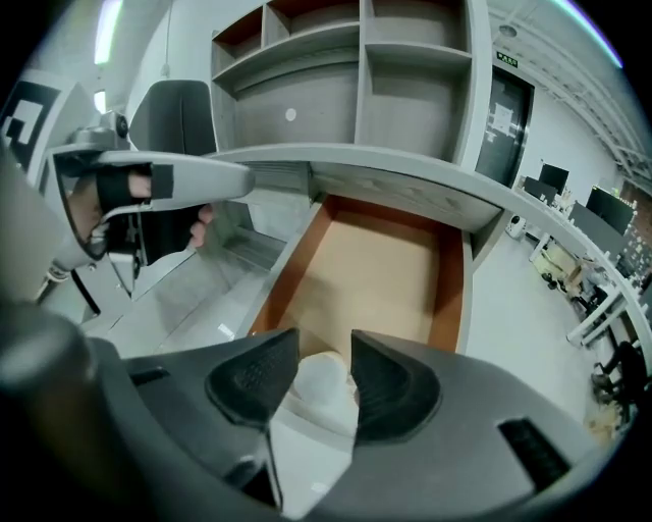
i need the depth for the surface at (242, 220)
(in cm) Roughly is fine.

about 77 centimeters

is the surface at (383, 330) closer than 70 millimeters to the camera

no

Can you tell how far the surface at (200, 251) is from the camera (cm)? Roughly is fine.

about 61 centimeters

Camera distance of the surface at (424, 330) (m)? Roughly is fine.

about 0.15 meters

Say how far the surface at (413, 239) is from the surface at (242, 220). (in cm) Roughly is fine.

about 83 centimeters

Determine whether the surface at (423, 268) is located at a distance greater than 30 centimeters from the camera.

no

